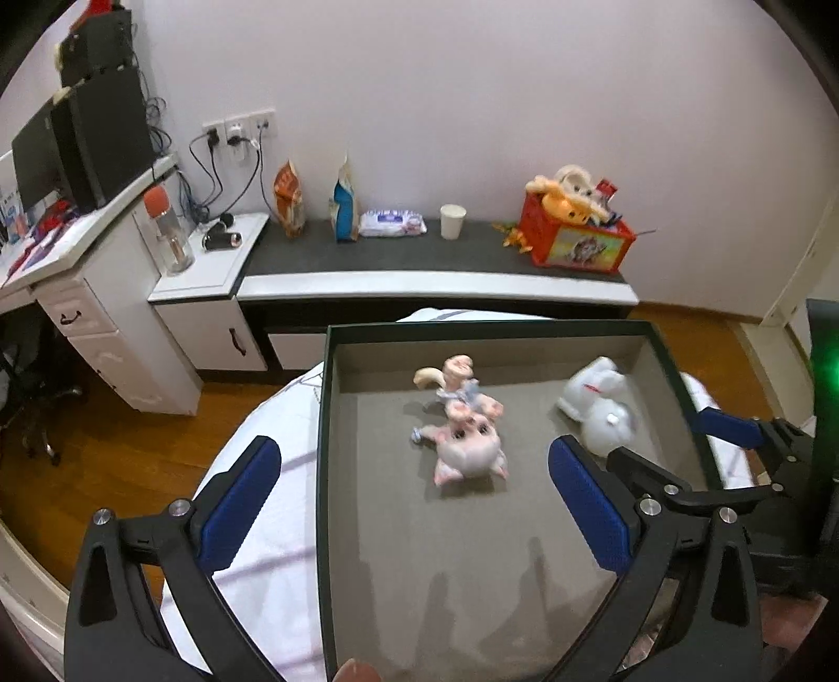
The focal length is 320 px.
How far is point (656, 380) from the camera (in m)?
0.229
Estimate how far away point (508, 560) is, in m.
0.169
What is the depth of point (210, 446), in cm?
89.1
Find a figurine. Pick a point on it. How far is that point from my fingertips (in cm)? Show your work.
Where the fingertips would meet: pixel (411, 429), depth ≈ 13.1 cm
Figurine: pixel (467, 444), depth ≈ 18.4 cm
Forward = object depth - fingertip depth = 18.4 - 13.1 = 5.3 cm
Right of the fingertips ≈ 3.3 cm
Down from the fingertips ≈ 2.4 cm
Total distance = √(forward² + right² + down²) = √(5.3² + 3.3² + 2.4²) = 6.7 cm
